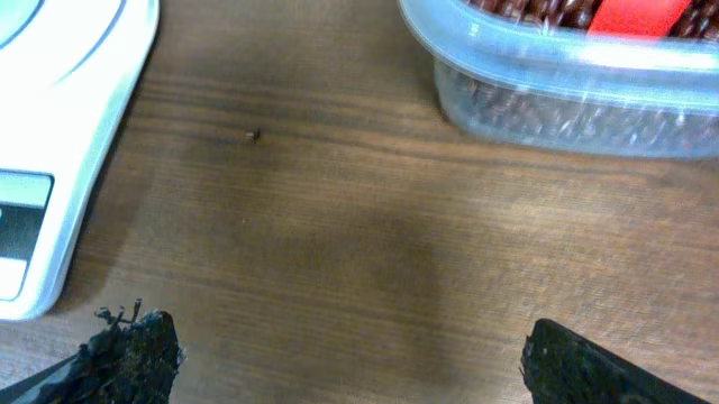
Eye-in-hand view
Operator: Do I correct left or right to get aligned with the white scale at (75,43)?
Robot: left
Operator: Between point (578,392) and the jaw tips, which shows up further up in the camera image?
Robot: the jaw tips
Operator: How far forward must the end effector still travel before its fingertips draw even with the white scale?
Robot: 114 millimeters
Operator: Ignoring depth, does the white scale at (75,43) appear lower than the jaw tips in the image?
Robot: no
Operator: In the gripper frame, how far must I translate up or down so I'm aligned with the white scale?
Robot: up by 68 millimeters
